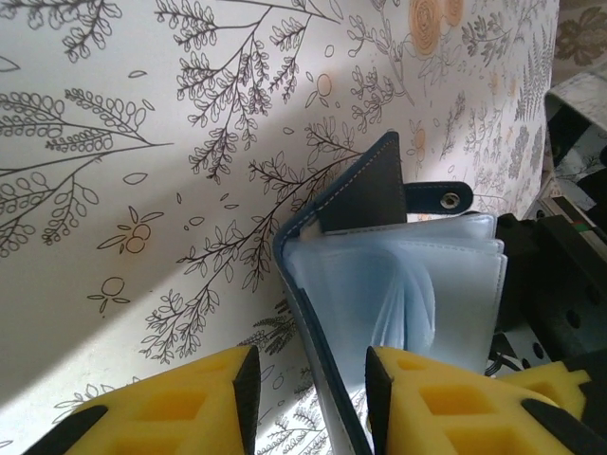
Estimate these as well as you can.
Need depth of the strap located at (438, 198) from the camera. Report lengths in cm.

17.0 cm

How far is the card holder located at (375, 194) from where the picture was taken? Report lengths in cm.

14.6 cm

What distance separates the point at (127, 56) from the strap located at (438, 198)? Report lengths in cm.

13.5 cm

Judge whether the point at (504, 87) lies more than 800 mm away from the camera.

no

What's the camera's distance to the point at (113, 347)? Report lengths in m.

0.105 m

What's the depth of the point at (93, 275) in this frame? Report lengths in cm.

9.8 cm

